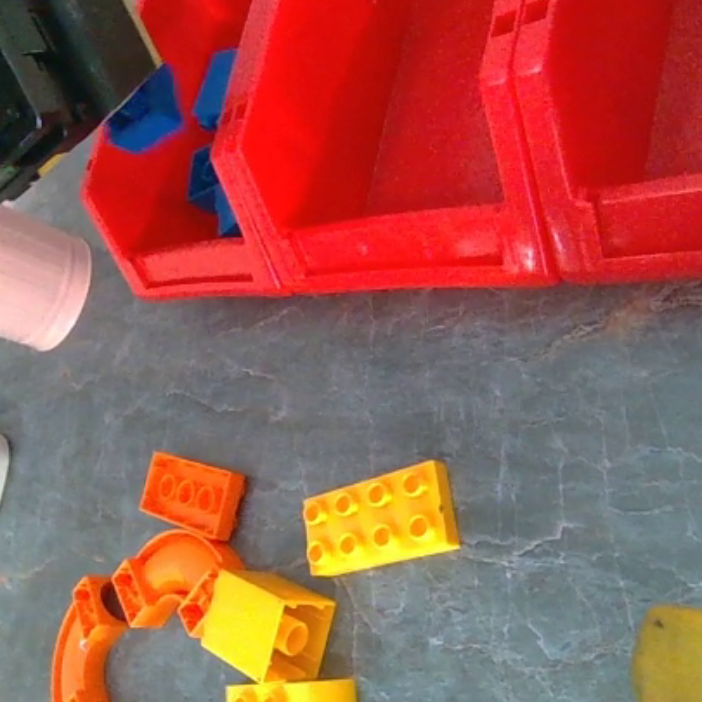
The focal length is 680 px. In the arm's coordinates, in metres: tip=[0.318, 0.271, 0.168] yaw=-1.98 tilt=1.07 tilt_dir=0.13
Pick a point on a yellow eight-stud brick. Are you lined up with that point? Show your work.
Yellow eight-stud brick: at (380, 519)
Where the gripper would land, going straight down: (650, 653)
Offset right in the image ≈ -0.082 m
Offset up in the image ≈ 0.049 m
Image right, in the arm's axes = (cos(yaw), sin(yaw)) = (cos(-1.98), sin(-1.98)) = (-0.398, -0.917)
Image up, in the arm's axes = (-sin(yaw), cos(yaw)) = (0.917, -0.398)
Move = offset right × image right + offset up × image up = -0.082 × (-0.398, -0.917) + 0.049 × (0.917, -0.398) = (0.078, 0.056) m
Goal = tip + move = (0.318, 0.271) + (0.078, 0.056) = (0.396, 0.327) m
Length of the move = √(0.078² + 0.056²) = 0.096 m
Lined up (within 0.02 m)? 0.096 ≥ 0.02, so no
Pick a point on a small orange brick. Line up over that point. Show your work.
Small orange brick: at (195, 493)
Where the gripper would land, going straight down: (650, 653)
Offset right in the image ≈ -0.189 m
Offset up in the image ≈ 0.077 m
Image right, in the arm's axes = (cos(yaw), sin(yaw)) = (cos(-1.98), sin(-1.98)) = (-0.398, -0.917)
Image up, in the arm's axes = (-sin(yaw), cos(yaw)) = (0.917, -0.398)
Move = offset right × image right + offset up × image up = -0.189 × (-0.398, -0.917) + 0.077 × (0.917, -0.398) = (0.146, 0.143) m
Goal = tip + move = (0.318, 0.271) + (0.146, 0.143) = (0.464, 0.414) m
Length of the move = √(0.146² + 0.143²) = 0.204 m
Lined up before the move (within 0.02 m)? 0.204 ≥ 0.02, so no
